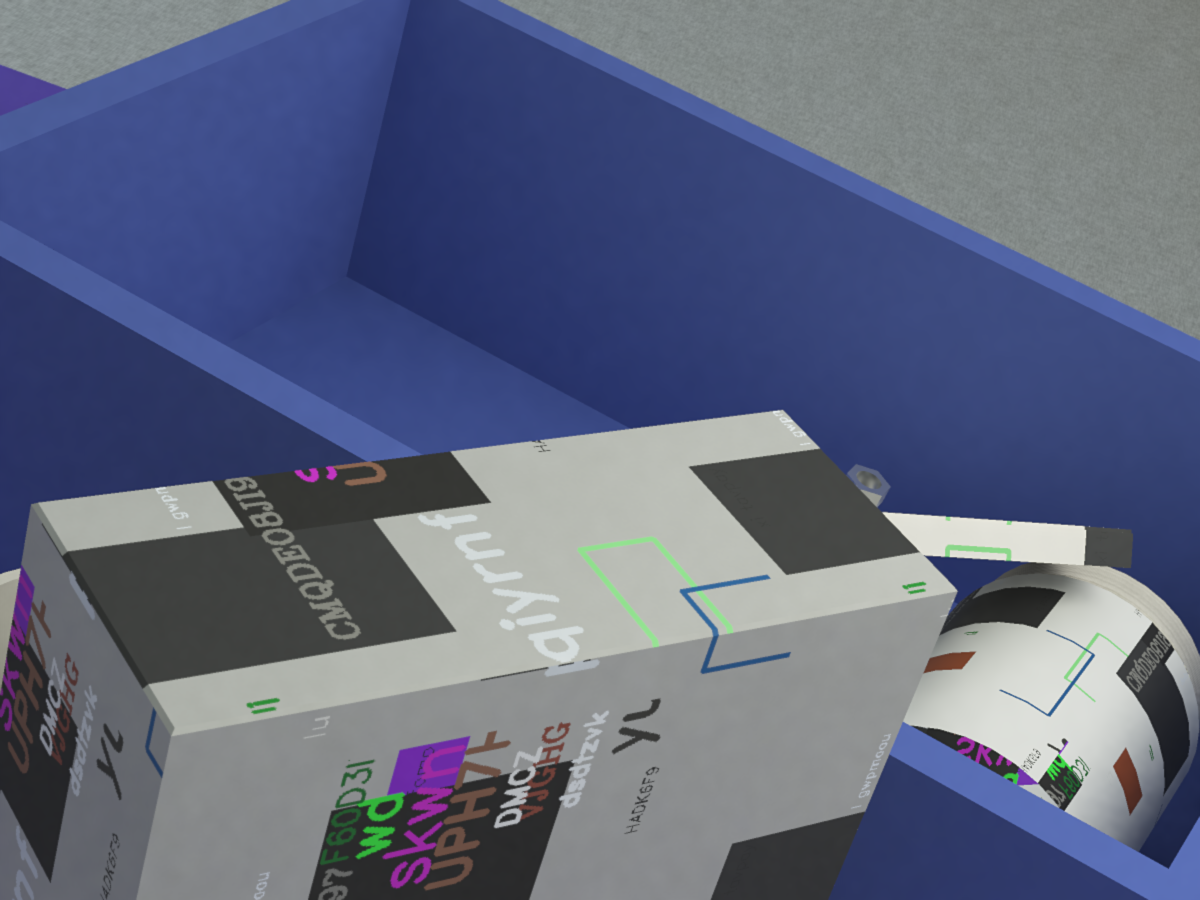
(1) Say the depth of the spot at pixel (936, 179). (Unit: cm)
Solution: 340.9 centimeters
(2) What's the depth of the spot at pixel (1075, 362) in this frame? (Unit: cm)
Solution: 76.8 centimeters
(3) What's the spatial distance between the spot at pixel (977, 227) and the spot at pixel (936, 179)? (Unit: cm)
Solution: 12.5 centimeters
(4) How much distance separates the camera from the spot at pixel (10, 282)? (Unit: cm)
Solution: 62.8 centimeters
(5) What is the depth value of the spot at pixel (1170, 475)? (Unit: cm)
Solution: 76.7 centimeters
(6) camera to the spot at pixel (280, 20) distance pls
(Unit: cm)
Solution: 78.0 centimeters
